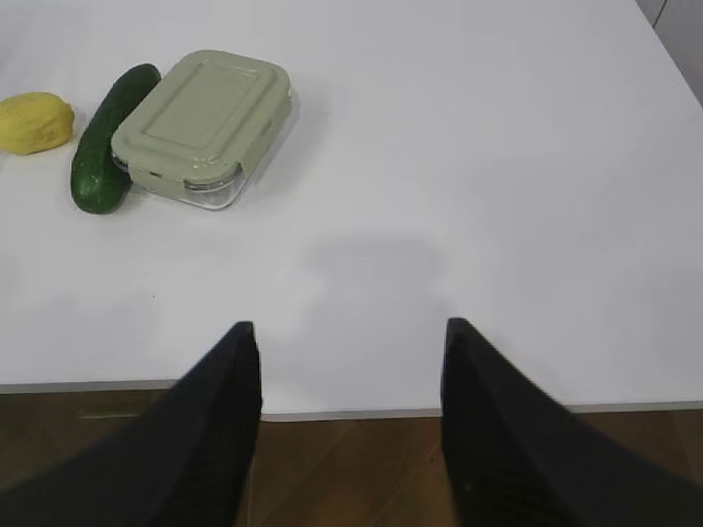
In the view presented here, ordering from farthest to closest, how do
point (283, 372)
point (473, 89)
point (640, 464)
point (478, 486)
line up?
point (473, 89)
point (283, 372)
point (478, 486)
point (640, 464)

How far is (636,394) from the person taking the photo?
13.65 inches

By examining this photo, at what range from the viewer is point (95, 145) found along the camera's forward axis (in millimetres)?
420

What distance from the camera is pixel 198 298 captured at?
38.5cm

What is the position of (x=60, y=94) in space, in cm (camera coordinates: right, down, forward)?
(-27.8, -14.1, 51.6)

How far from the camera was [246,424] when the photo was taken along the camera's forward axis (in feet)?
0.343

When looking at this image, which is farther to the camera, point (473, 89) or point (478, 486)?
point (473, 89)

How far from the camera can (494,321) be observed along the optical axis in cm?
37.7

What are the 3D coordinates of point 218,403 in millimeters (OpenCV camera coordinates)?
(-21, 25, 86)

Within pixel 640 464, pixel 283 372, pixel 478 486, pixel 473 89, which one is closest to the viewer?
pixel 640 464

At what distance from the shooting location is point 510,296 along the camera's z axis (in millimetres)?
388

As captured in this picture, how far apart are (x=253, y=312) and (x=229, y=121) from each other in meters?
0.145

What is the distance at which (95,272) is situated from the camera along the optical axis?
398 mm

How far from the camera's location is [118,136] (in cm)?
40.2

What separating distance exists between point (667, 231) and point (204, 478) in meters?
0.441

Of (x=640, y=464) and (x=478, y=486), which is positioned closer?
(x=640, y=464)

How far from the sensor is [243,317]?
14.81 inches

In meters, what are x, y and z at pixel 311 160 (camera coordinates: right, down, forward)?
(-0.037, -0.072, 0.467)

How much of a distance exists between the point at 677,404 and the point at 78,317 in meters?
0.401

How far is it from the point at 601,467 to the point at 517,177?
41.4cm

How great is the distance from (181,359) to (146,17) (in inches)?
16.39

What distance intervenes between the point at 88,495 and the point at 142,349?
32.4cm
